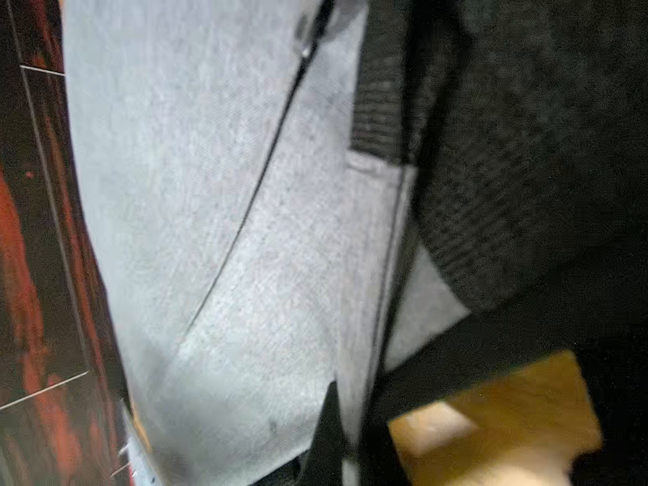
distance from camera to point (187, 116):
9.9 centimetres
camera-nearest of point (92, 439) and point (201, 87):
Point (201, 87)
closer to viewer point (228, 273) vs point (47, 108):
Point (228, 273)
